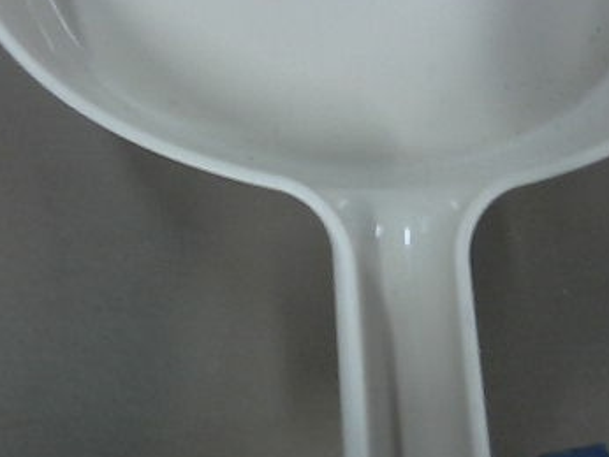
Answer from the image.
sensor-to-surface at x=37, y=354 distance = 23.8 centimeters
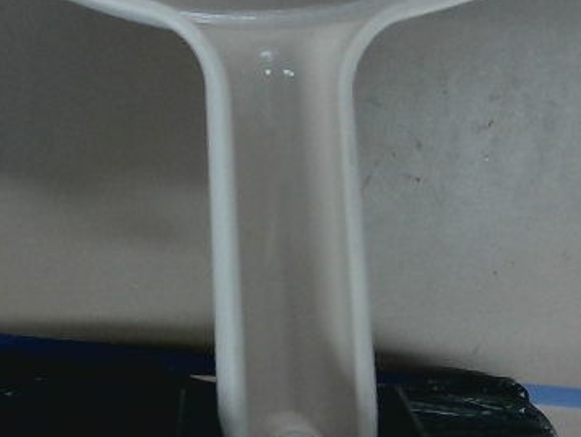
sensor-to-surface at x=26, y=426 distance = 27.6 centimeters
